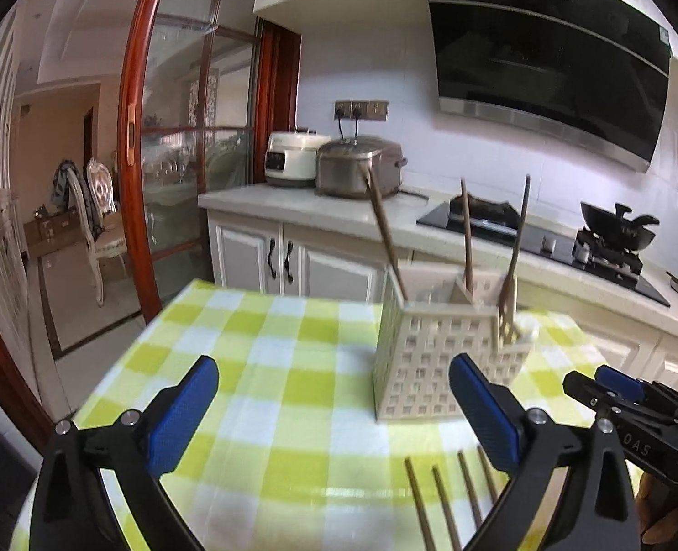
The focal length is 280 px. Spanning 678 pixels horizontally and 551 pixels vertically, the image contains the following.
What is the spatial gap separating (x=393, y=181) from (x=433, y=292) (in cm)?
75.4

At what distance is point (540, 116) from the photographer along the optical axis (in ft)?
2.20

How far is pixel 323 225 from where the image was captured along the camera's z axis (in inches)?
27.44

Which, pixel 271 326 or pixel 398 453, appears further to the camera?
pixel 271 326

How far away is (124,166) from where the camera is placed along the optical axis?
707 millimetres

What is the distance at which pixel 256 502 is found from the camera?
171 millimetres

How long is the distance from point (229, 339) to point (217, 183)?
104.6 centimetres

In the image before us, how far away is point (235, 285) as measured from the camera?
101.2 cm

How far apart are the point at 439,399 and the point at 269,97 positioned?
1.46m

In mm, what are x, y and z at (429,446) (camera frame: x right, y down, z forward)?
(91, 171, 234)

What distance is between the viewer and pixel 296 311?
44.8 cm

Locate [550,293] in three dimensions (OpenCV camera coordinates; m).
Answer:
(0.455, 0.037, 0.479)

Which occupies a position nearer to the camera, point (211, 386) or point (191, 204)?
point (211, 386)

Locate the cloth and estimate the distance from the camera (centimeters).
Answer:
(423, 477), 20.2 centimeters

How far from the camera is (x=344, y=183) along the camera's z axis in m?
0.86

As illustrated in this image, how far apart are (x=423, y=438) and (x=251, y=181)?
4.545 ft

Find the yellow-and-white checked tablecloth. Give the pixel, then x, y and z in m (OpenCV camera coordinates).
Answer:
(263, 343), at (-0.103, 0.093, 0.368)

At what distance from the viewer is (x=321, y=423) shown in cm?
26.0

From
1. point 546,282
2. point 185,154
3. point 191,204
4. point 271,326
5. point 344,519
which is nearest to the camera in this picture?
point 344,519
